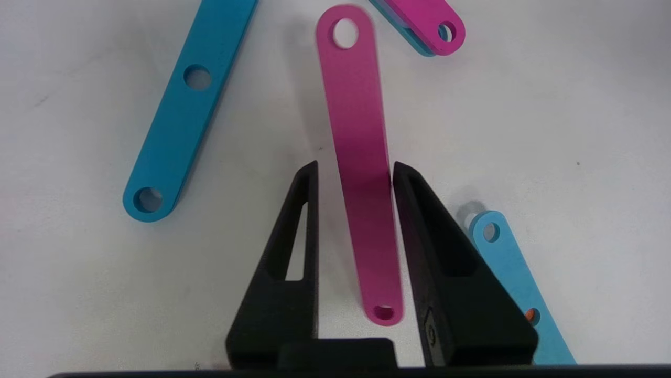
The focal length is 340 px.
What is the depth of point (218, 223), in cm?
13.9
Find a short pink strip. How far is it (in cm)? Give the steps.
Location: (361, 157)
Edges: (339, 168), (389, 162)
Span in the image = √((389 - 339)² + (168 - 162)²) = 50 px
Real span ≈ 1.7 cm
Distance from the camera = focal length · real span / span in the image = 340 · 1.7 / 50 = 11.6 cm
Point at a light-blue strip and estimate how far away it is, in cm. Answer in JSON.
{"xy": [179, 110], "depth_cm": 12.8}
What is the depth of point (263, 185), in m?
0.144
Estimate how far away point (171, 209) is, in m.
0.128
